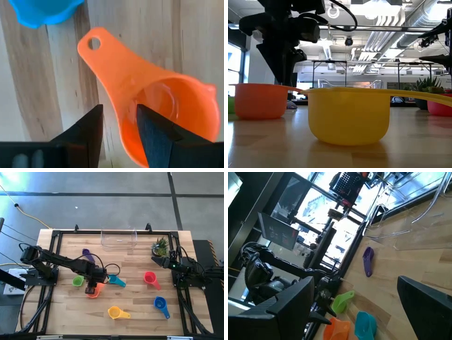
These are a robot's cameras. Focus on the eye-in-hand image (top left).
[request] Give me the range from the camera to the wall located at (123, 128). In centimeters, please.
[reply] About 12.6cm.
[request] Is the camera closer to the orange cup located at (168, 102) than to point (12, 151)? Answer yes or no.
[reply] No
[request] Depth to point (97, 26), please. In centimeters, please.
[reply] Roughly 15.8cm from the viewpoint.
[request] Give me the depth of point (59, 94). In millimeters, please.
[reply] 164mm, roughly.
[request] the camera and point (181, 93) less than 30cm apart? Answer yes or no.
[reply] Yes
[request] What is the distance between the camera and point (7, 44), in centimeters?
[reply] 15.1cm.
